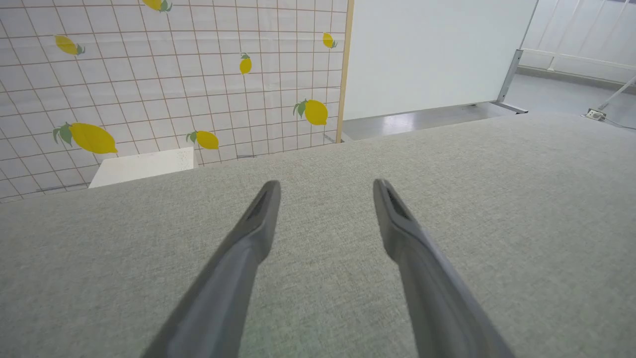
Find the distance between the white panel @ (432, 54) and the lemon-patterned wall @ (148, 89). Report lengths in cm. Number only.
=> 107.5
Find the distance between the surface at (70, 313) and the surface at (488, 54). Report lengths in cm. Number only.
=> 159.2
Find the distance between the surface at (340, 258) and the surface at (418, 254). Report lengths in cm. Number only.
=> 7.4
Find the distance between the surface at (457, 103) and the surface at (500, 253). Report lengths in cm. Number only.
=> 137.6
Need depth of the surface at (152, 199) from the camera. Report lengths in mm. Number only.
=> 186
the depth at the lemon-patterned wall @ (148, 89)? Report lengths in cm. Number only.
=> 57.2
